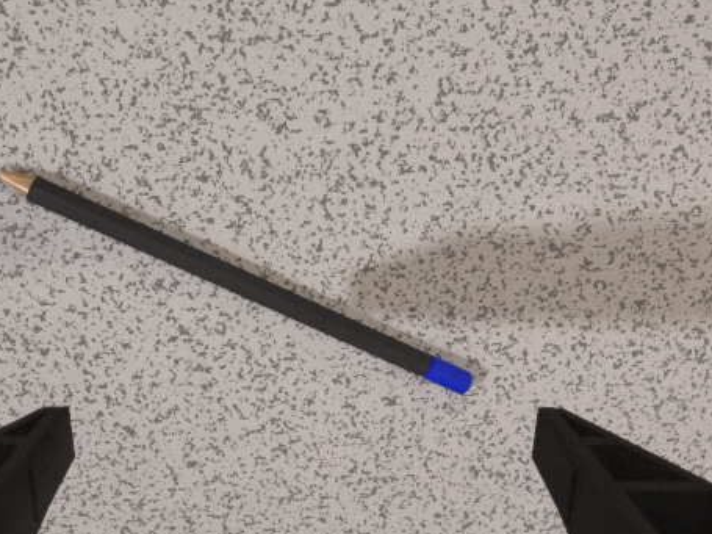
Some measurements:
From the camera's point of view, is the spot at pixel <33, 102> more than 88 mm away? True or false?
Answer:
true
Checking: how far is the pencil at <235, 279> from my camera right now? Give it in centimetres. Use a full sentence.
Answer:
Along the camera's viewing axis, the pencil at <235, 279> is 18.6 cm out.
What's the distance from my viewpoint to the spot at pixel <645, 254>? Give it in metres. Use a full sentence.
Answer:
The camera sees the spot at pixel <645, 254> at a depth of 0.201 m.
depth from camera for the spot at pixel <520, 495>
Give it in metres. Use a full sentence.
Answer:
In camera coordinates, the spot at pixel <520, 495> has a depth of 0.224 m.
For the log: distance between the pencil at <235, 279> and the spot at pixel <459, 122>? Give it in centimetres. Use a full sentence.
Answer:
The distance from the pencil at <235, 279> to the spot at pixel <459, 122> is 6.9 cm.
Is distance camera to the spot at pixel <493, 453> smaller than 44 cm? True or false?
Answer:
true
